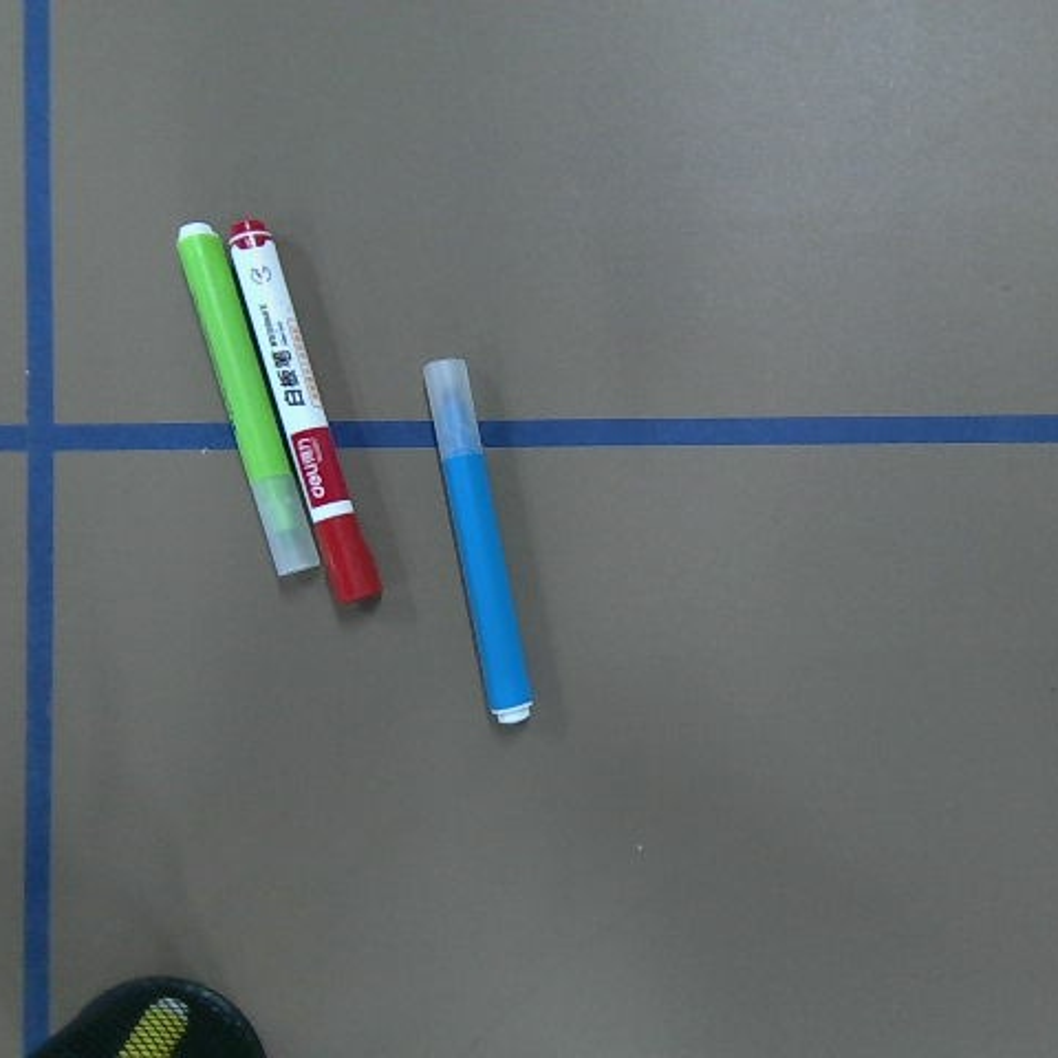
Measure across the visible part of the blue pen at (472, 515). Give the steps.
True size: about 13.3 cm
Opposite edges: (441, 359), (515, 722)
Size in the image = sqrt((515 - 441)^2 + (722 - 359)^2) = 370 px
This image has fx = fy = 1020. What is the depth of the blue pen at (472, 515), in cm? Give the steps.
Distance from the camera = focal length * true size / size in the image = 1020 * 13.3 / 370 = 36.7 cm
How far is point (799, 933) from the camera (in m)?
0.373
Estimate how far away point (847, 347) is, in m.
0.374
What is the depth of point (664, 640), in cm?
37.5
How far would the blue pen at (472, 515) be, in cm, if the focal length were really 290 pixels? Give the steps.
Distance from the camera = focal length * true size / size in the image = 290 * 13.3 / 370 = 10.4 cm
